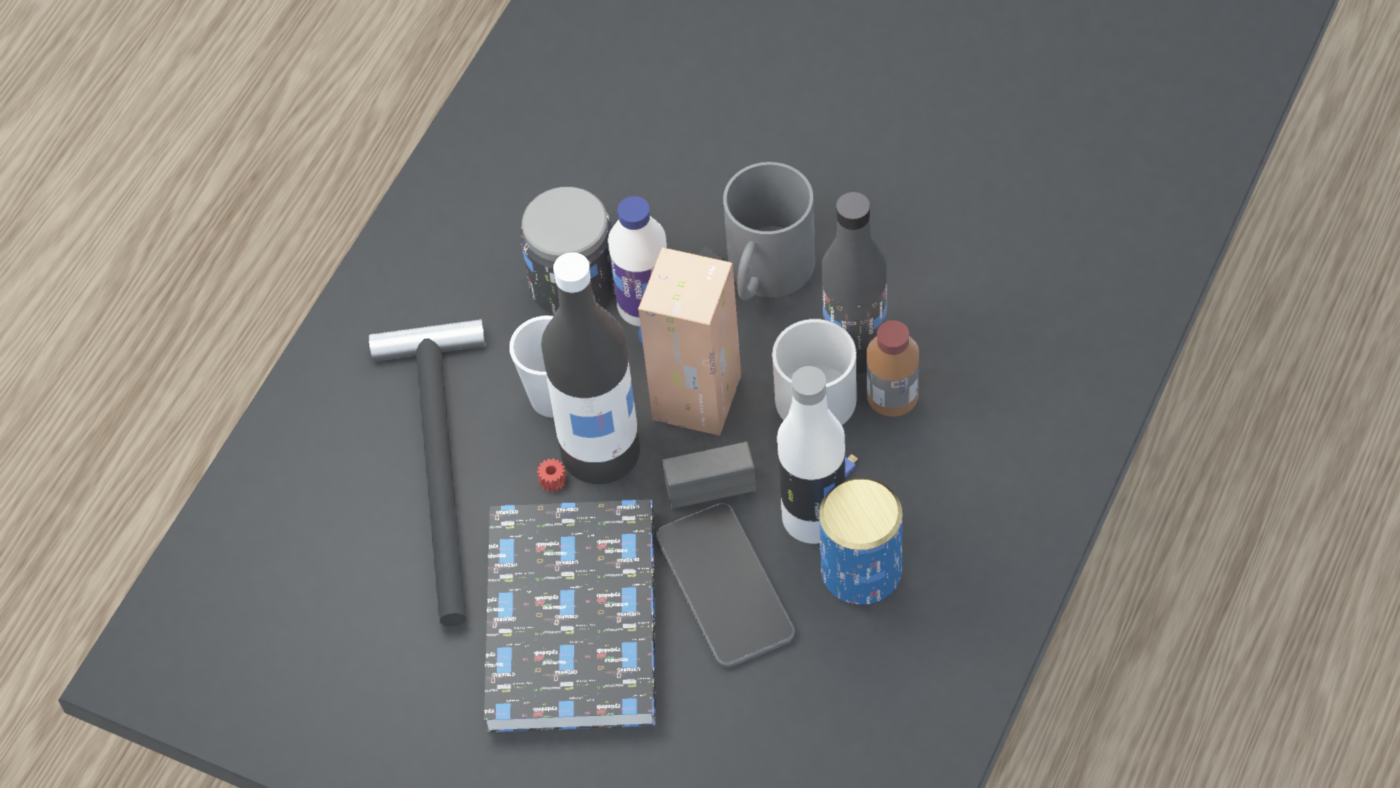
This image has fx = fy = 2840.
* **estimated depth of the book at [570, 616]:** 258 centimetres.
* **point [1257, 715] camera distance:** 318 centimetres.
* **3D distance between the gear at [551, 475] and the can at [861, 541]:** 33 centimetres.
* **the can at [861, 541] depth:** 251 centimetres.
